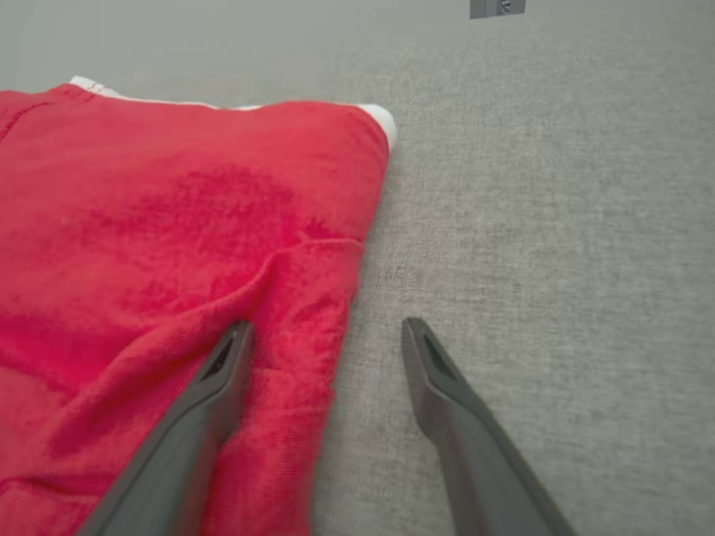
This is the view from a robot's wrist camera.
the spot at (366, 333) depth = 11.1 centimetres
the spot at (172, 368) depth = 9.0 centimetres
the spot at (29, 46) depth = 64.9 centimetres
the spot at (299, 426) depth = 8.4 centimetres
